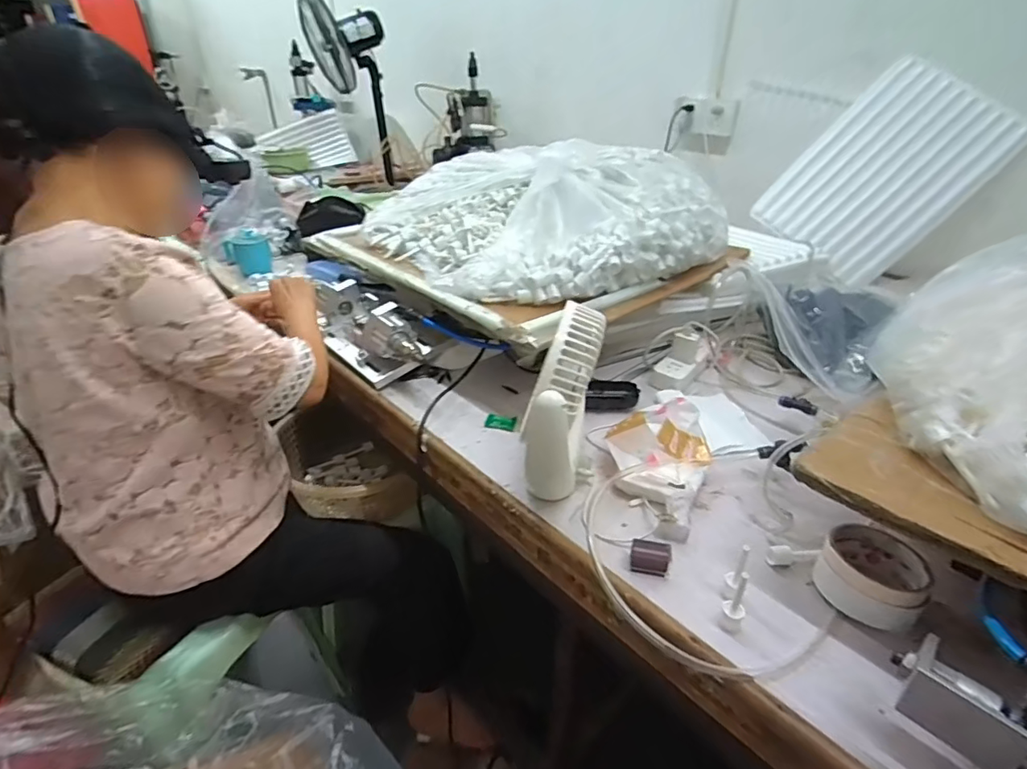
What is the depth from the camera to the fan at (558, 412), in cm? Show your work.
Edges: (577, 303), (540, 500)
Actual size across the line of sight ≈ 22.5 cm
Size in pixels = √((577 - 540)² + (500 - 303)²) = 200 px
Focal length ≈ 530 px
Depth = focal length · actual size / size in pixels = 530 · 22.5 / 200 = 59.6 cm
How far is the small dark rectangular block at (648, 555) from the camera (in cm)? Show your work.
Edges: (629, 554), (670, 561)
Actual size across the line of sight ≈ 4.2 cm
Size in pixels = √((670 - 629)² + (561 - 554)²) = 42 px
Depth = focal length · actual size / size in pixels = 530 · 4.2 / 42 = 53.0 cm
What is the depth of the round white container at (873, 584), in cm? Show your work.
Edges: (820, 550), (928, 604)
Actual size across the line of sight ≈ 11.3 cm
Size in pixels = √((928 - 820)² + (604 - 550)²) = 121 px
Depth = focal length · actual size / size in pixels = 530 · 11.3 / 121 = 49.5 cm
